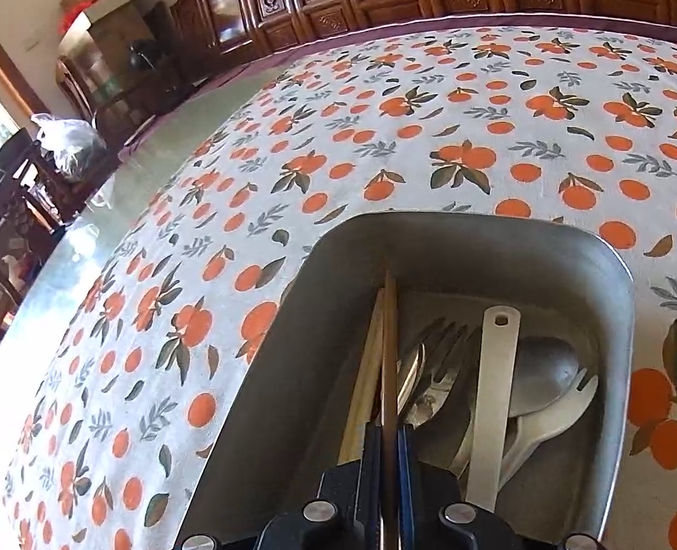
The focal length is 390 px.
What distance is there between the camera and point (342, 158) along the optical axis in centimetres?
31.2

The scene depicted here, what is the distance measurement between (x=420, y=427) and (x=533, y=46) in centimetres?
44.7

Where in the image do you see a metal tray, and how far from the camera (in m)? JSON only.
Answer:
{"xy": [620, 320], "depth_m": 0.103}

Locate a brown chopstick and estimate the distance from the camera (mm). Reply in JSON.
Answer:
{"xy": [389, 345], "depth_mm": 142}

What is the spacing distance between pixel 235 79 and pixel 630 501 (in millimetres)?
1512

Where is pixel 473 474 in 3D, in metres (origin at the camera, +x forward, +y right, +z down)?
(0.110, 0.044, 0.065)

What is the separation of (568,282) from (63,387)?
41.0 centimetres

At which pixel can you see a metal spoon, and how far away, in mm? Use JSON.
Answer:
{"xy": [542, 367], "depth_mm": 129}

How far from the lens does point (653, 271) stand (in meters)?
0.14

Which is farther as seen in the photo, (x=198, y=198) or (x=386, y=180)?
(x=198, y=198)

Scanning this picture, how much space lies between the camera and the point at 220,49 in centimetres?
147.5

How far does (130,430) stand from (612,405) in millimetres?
269

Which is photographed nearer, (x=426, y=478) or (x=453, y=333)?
(x=426, y=478)

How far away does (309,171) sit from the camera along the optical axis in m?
0.32

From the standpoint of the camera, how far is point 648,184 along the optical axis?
17.8 cm

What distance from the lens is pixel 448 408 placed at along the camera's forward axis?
135 millimetres

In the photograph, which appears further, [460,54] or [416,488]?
[460,54]

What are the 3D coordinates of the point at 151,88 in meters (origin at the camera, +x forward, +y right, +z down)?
(1.459, -0.858, -0.871)

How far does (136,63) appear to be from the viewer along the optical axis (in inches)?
54.14

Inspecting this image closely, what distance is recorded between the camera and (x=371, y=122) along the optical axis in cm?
33.8
